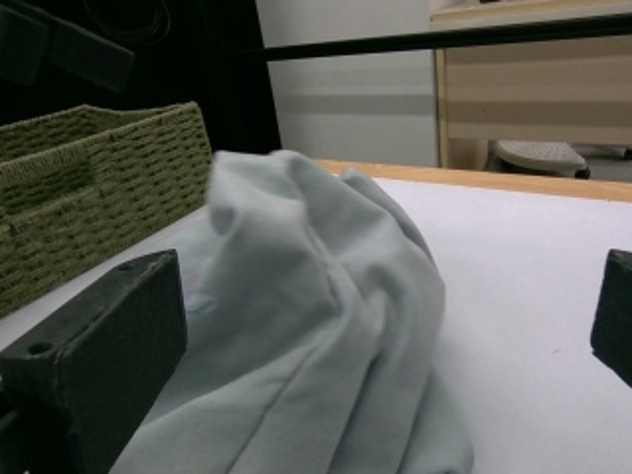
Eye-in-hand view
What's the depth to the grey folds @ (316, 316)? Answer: 0.207 m.
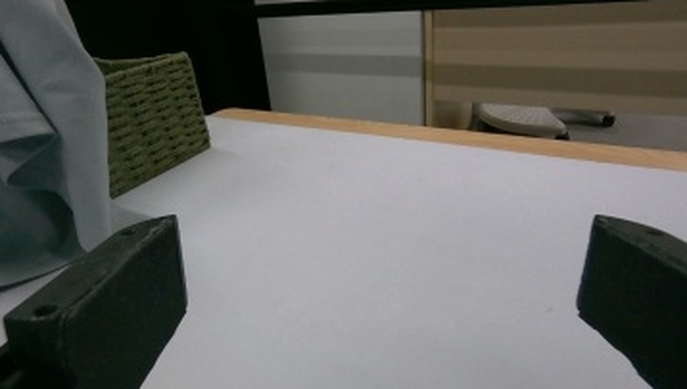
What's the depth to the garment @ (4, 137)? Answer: 0.267 m.
